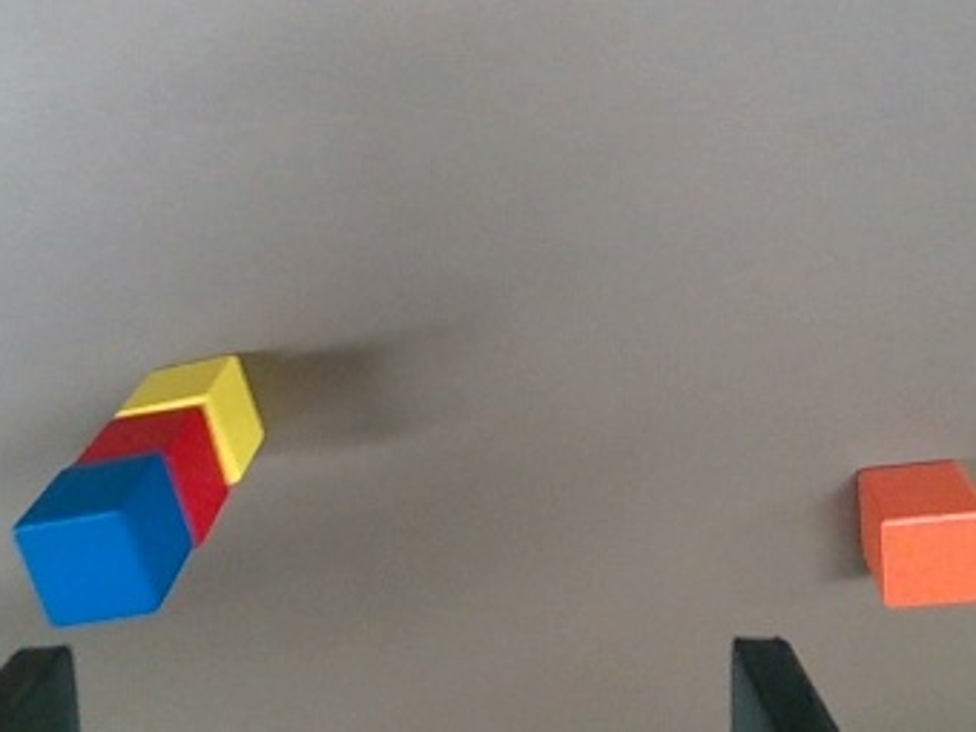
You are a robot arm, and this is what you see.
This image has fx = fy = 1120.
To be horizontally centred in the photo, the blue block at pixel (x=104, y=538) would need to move right.
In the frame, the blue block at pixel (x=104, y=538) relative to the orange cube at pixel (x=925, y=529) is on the left.
